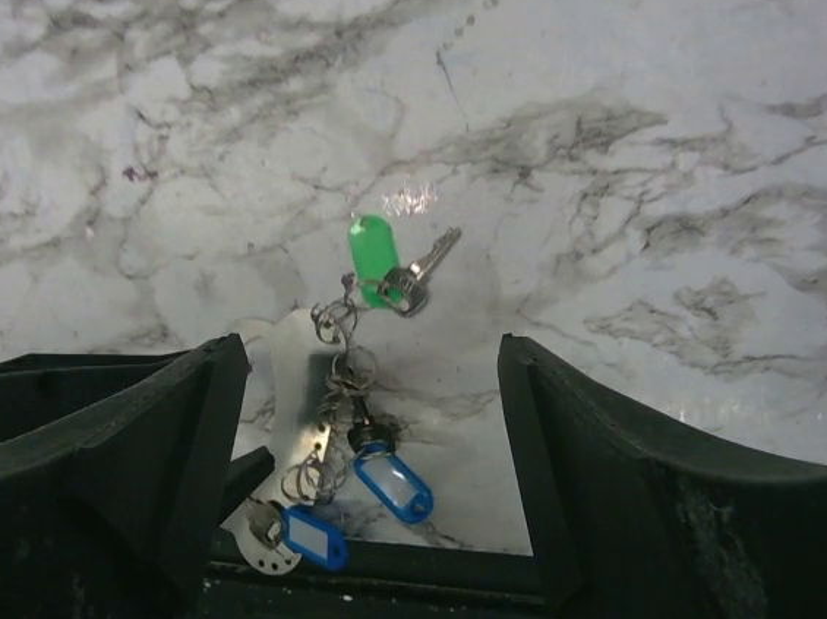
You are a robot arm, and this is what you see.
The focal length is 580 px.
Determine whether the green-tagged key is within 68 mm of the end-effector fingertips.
no

